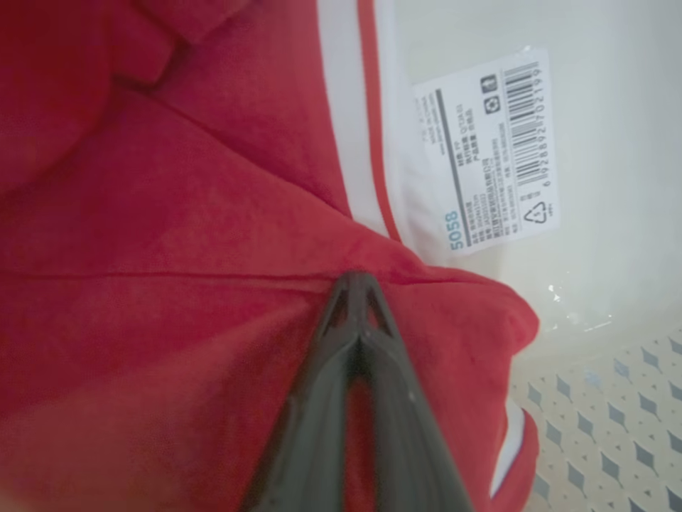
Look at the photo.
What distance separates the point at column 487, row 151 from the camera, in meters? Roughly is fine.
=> 0.12
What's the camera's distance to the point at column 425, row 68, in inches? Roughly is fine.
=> 4
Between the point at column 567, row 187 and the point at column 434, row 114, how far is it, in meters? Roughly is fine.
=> 0.06
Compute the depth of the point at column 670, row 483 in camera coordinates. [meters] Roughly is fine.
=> 0.09
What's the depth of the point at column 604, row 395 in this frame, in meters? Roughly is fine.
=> 0.12
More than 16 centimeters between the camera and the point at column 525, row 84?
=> No
